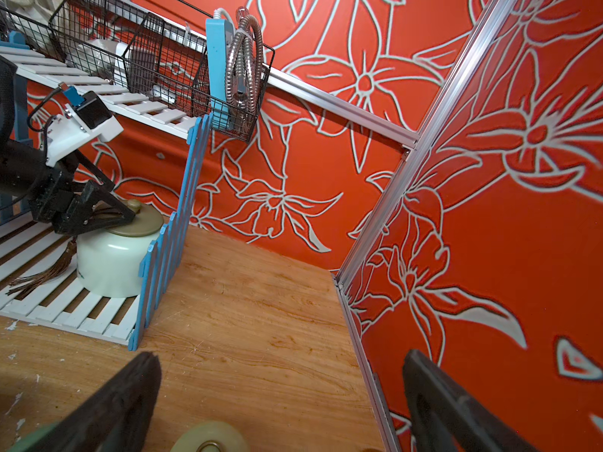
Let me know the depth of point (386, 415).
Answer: 19.5 inches
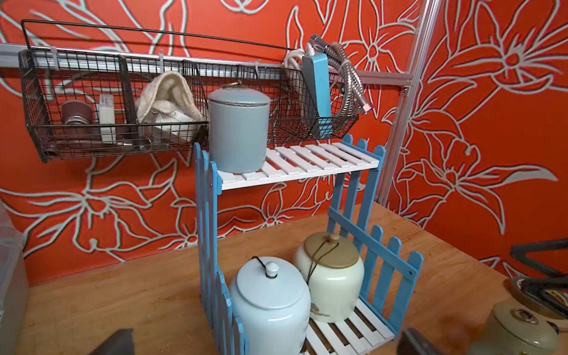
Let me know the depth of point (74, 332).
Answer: 15.7 inches
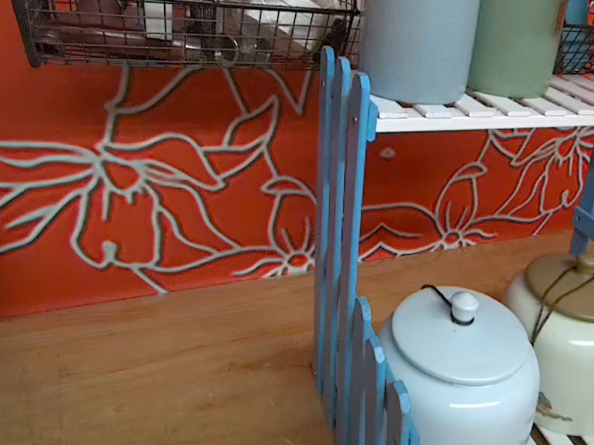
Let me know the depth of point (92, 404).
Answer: 19.6 inches
